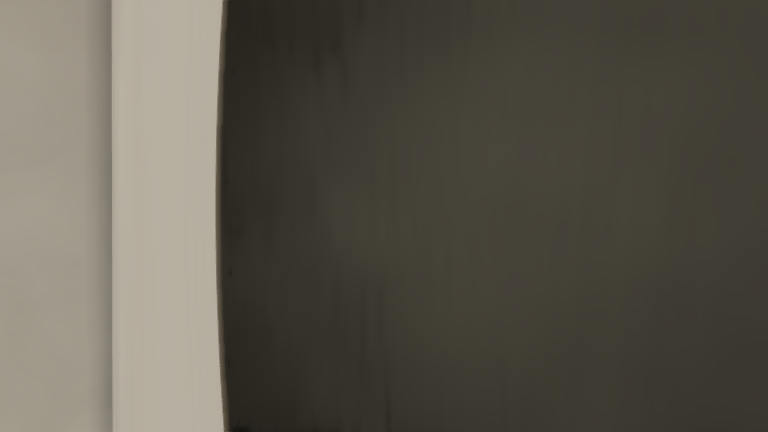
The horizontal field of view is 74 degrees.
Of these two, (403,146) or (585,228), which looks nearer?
(585,228)

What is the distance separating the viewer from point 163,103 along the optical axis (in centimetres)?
3.7

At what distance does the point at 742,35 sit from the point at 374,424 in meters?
0.158

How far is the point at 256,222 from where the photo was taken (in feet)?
1.083

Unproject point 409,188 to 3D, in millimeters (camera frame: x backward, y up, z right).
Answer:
(-161, 9, 8)

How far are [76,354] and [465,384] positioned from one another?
1.085 meters

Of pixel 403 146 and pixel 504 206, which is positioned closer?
pixel 504 206

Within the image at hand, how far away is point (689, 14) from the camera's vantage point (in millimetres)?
83

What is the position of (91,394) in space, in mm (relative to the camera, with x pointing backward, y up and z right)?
(-1029, -360, -590)

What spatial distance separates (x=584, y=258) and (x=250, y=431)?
12.16 inches

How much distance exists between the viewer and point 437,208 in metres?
0.148

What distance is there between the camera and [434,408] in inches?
5.88

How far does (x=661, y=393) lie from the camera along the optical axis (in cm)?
8.8

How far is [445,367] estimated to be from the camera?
144 millimetres

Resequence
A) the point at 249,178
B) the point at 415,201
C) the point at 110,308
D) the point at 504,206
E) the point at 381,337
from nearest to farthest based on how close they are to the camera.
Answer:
the point at 504,206 < the point at 415,201 < the point at 381,337 < the point at 249,178 < the point at 110,308

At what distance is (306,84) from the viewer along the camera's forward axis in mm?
245

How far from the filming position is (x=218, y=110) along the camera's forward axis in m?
0.444

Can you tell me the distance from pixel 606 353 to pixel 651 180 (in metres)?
0.034

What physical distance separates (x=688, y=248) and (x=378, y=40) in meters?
0.128

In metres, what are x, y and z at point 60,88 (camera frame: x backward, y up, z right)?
(-0.870, 0.217, -0.552)

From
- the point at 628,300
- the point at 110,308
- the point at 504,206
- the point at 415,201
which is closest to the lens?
the point at 628,300

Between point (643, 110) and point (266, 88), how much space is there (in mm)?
254

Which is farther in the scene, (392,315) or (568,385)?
(392,315)
